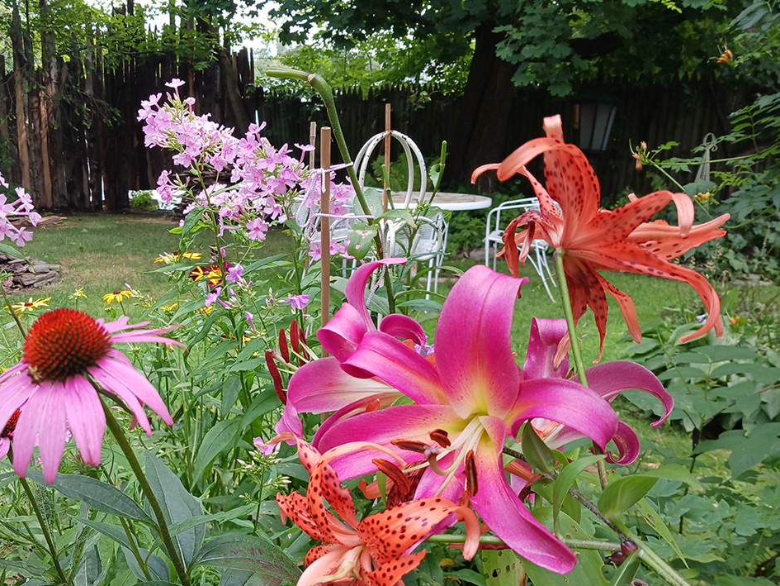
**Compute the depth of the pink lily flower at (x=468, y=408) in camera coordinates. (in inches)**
Roughly 16.4 in

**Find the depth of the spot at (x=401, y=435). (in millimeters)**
Roughly 426 mm

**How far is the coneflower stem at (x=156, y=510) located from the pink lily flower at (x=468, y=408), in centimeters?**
Roughly 20.5 cm

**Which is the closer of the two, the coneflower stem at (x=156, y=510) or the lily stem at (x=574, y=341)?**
The lily stem

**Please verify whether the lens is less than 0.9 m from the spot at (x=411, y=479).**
Yes

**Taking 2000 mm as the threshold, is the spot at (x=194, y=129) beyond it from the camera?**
No

